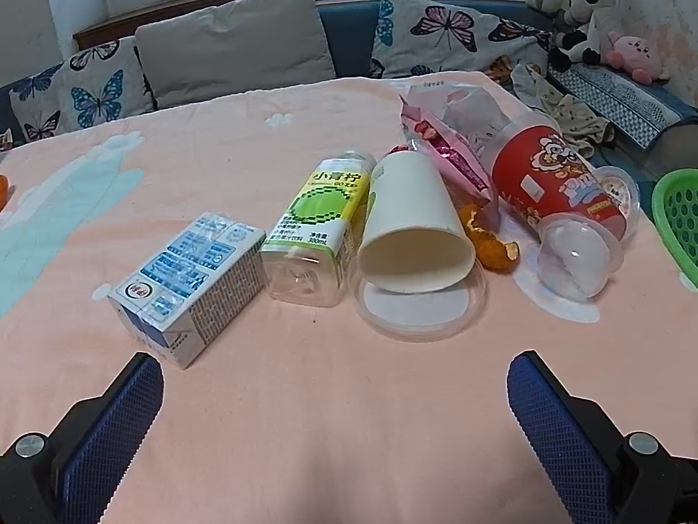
If the blue-and-white milk carton at (188, 285) were slid sideways to the nearer side edge of the photo, which edge would it reach, left or right?
A) left B) right
A
To tow the blue-and-white milk carton at (188, 285) closer to the centre of the photo, which side of it should the rope be tied to, left or right?
A) left B) right
B
